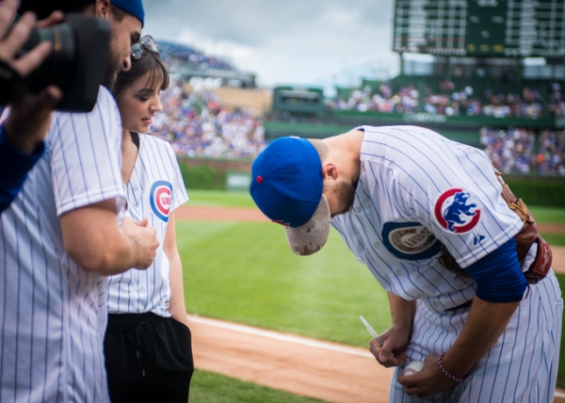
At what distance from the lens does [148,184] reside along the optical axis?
2.14m

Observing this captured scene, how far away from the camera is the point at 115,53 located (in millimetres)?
1469

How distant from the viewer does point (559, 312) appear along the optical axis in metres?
2.01

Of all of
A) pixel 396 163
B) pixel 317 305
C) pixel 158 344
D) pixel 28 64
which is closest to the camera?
pixel 28 64

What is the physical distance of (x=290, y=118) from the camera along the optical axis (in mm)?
37750

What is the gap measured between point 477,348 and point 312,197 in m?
0.73

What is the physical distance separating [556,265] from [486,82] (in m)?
30.2

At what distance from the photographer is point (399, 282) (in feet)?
6.62

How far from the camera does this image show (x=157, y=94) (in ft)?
7.85

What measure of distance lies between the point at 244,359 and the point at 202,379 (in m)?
0.64

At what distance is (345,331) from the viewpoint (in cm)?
570

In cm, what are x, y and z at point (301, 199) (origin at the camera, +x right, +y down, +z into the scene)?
(6, -1, 177)

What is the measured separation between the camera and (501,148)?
3306cm

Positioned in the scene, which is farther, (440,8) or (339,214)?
(440,8)

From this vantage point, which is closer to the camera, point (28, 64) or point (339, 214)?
point (28, 64)

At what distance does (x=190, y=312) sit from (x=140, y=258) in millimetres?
5134

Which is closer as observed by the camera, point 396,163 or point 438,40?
point 396,163

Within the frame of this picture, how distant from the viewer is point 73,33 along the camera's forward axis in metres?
0.98

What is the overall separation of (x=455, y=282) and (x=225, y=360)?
3163mm

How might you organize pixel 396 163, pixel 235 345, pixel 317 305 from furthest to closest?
pixel 317 305 > pixel 235 345 > pixel 396 163

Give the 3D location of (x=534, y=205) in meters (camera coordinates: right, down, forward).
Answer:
(12.80, 0.22, 27.31)

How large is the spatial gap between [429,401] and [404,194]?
88 centimetres

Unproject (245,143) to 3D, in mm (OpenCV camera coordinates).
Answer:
(-2418, -3765, 34938)
